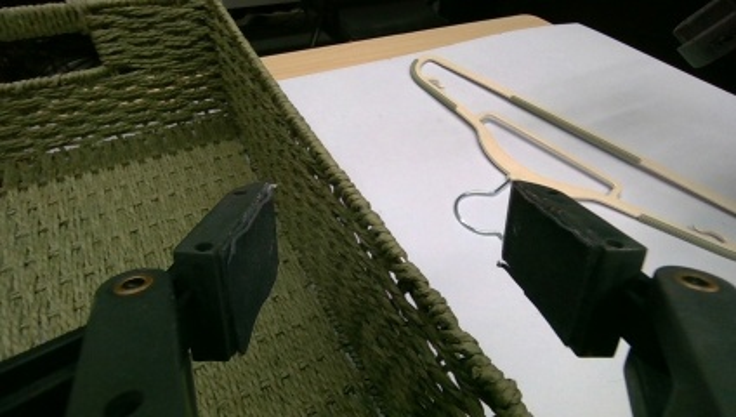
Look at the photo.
The surface at <233, 285> further away than the surface at <259, 353>? True or false? -> false
What's the 3D distance the surface at <424, 125> to the surface at <233, 285>? -> about 34.9 cm
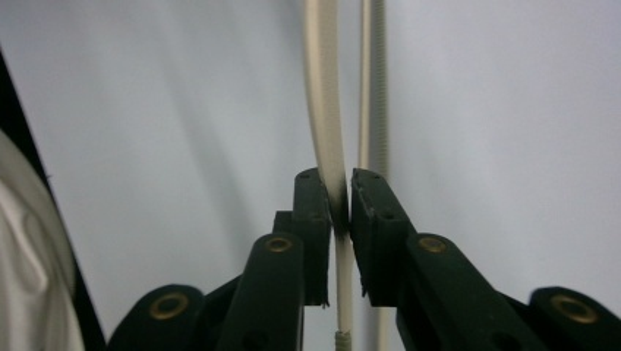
What's the 3D distance the surface at <207, 171> to the surface at <223, 165>? -> about 1.0 cm
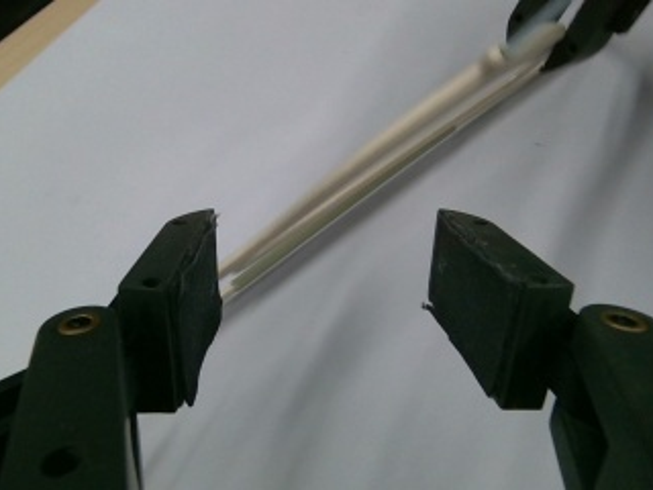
What's the 3D distance the surface at <272, 197> to the surface at <564, 199>? -> about 15.3 cm
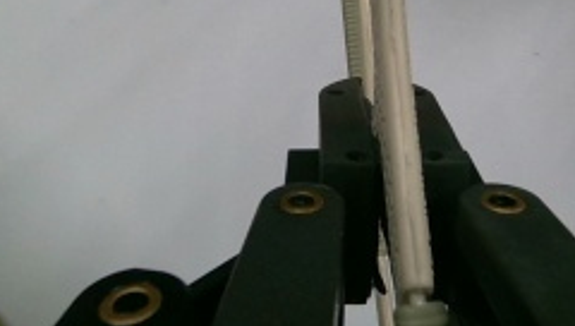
What's the 3D distance the surface at <504, 252> to the surface at <94, 260>? -> about 26.8 cm
